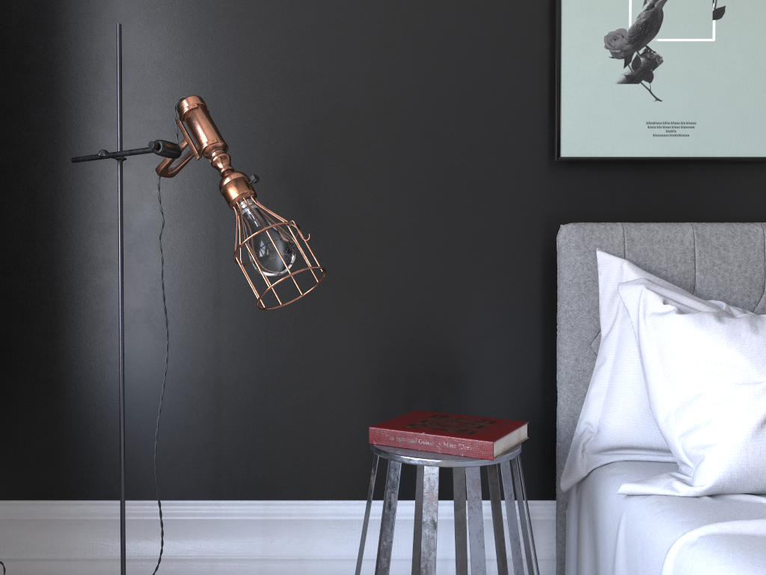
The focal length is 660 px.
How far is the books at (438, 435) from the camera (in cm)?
178.2
